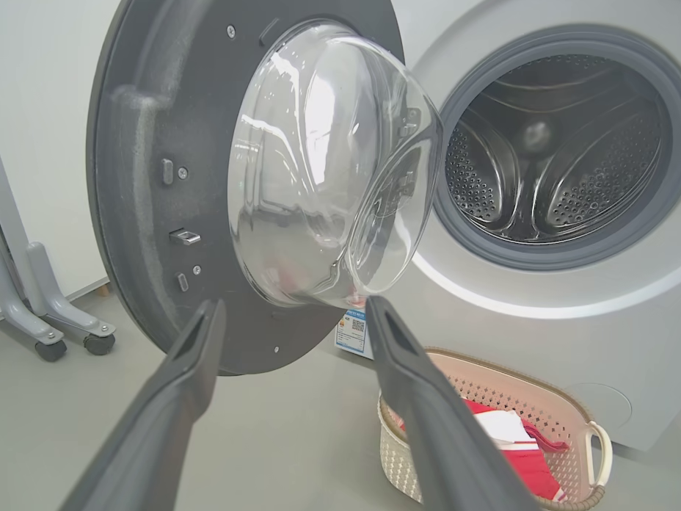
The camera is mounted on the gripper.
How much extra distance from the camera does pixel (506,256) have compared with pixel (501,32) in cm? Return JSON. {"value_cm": 10.9}
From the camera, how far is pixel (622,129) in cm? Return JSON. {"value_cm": 77.1}
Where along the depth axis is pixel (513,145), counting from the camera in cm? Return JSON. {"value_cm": 85.2}
